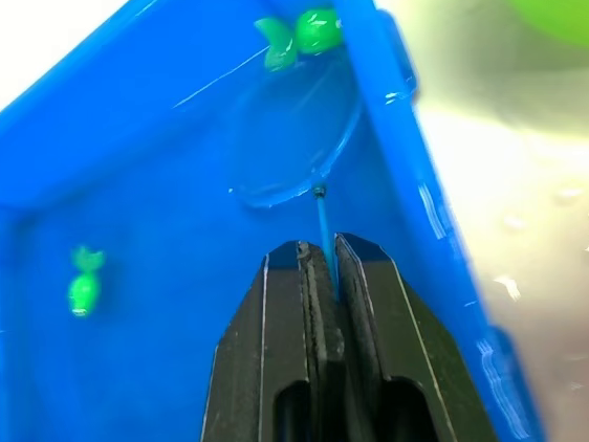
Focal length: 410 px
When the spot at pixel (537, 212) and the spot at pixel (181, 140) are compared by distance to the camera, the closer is the spot at pixel (537, 212).
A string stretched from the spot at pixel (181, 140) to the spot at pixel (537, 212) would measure 0.155 m.
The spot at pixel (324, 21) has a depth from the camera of 0.153 m.
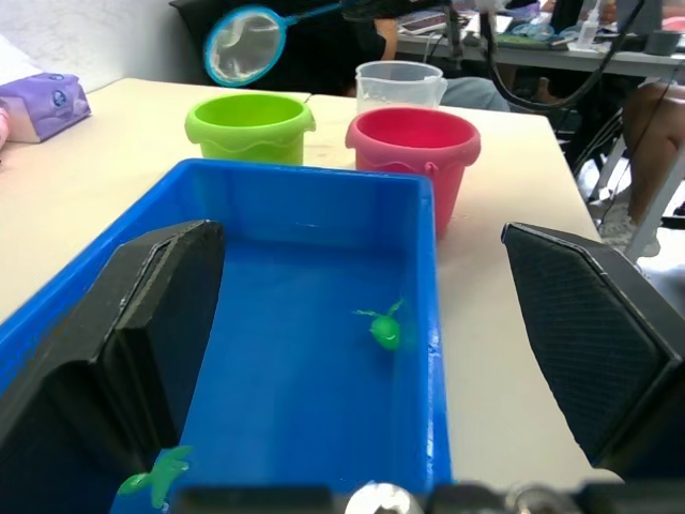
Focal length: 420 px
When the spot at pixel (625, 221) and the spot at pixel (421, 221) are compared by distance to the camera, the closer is the spot at pixel (421, 221).
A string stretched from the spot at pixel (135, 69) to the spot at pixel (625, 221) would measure 1.431 m.
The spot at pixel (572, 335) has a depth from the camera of 0.073 m.
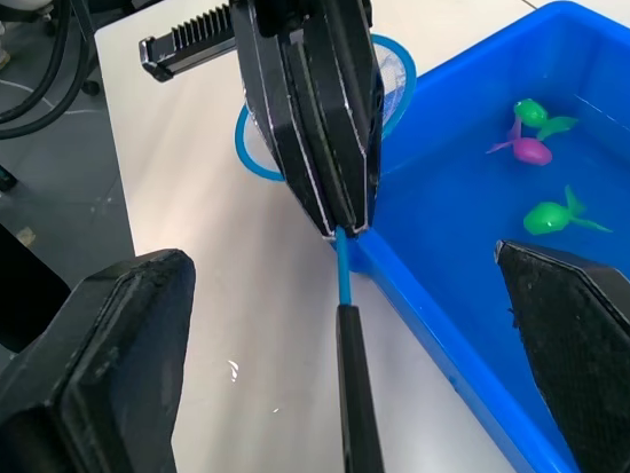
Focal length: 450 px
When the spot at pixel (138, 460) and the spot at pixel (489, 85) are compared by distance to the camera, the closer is the spot at pixel (138, 460).
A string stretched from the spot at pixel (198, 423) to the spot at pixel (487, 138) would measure 0.254 m.
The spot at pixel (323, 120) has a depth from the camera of 0.112 m.
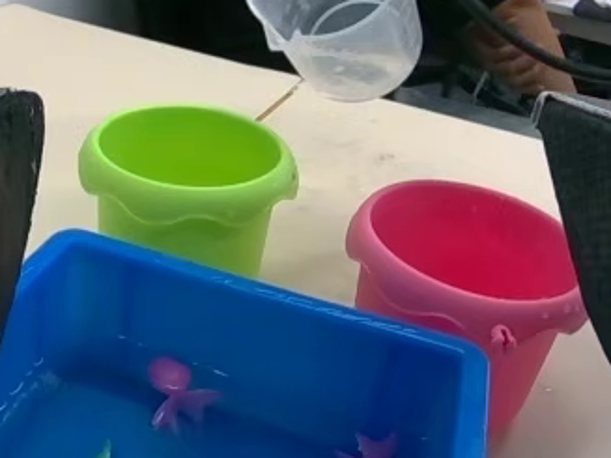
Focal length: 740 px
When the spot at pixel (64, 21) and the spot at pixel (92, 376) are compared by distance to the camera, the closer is the spot at pixel (92, 376).
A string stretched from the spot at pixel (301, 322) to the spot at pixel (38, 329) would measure 0.110 m.
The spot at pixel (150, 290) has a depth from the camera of 0.319 m.
